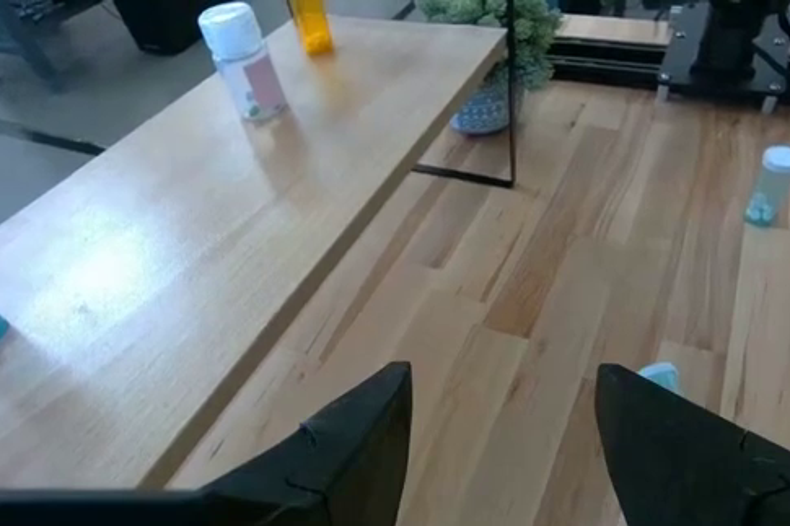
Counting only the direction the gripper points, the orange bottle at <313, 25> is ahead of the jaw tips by 34.3 cm.
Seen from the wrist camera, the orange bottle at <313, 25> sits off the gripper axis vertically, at 11.3 cm up.
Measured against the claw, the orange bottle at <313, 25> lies left.
